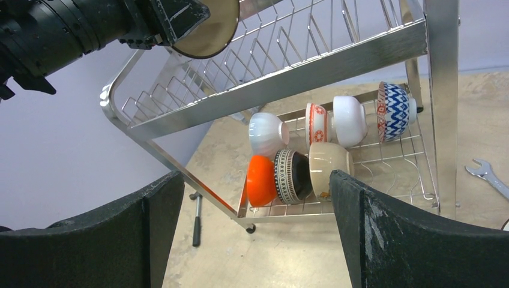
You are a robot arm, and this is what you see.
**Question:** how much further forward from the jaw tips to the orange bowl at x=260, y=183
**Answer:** Around 0.186 m.

